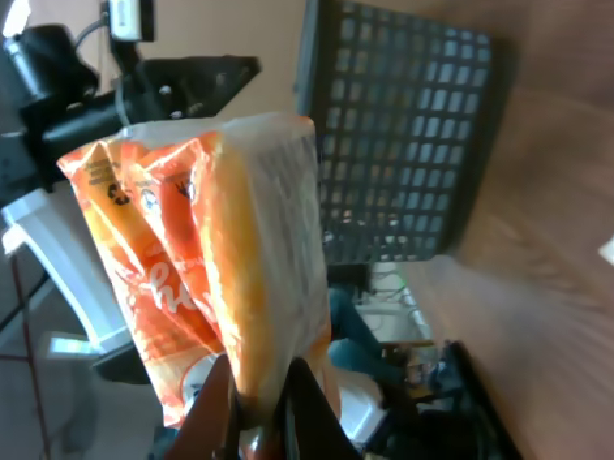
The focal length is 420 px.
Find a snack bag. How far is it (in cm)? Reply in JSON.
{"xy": [224, 185], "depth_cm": 6.8}
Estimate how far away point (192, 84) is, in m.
0.41
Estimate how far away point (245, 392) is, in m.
0.07
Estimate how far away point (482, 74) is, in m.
0.56
